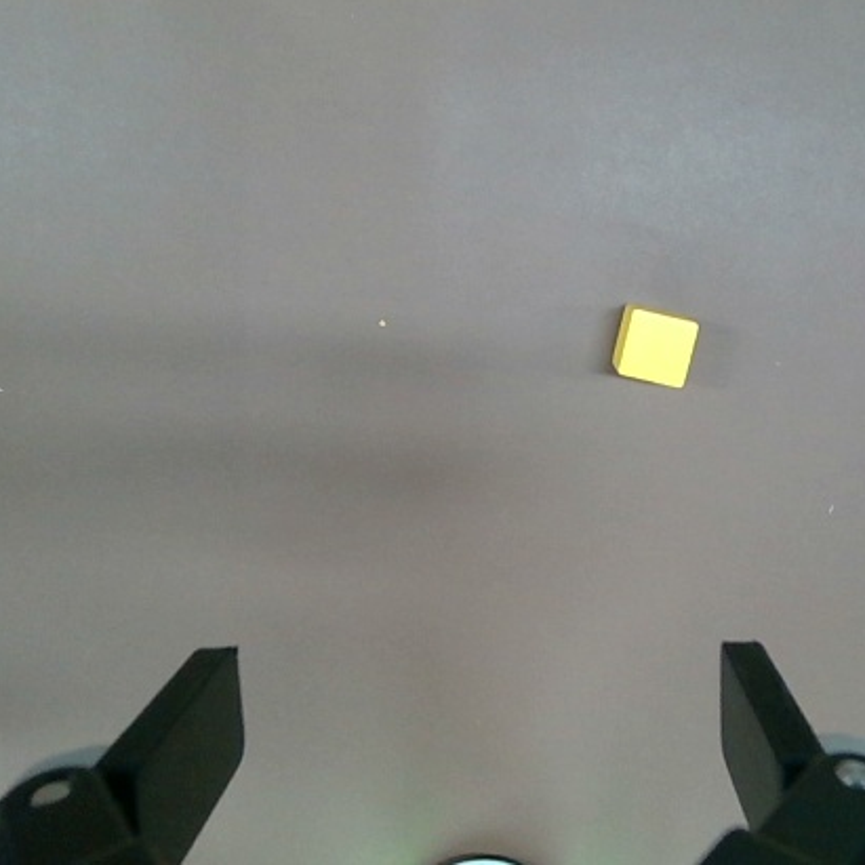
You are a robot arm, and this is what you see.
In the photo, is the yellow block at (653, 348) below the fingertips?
No.
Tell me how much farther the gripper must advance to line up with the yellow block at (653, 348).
43.6 cm in the pointing direction.
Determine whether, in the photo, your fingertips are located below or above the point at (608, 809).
The fingertips appear above the point at (608, 809) in the photo.
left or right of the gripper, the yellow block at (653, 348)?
Should be right.
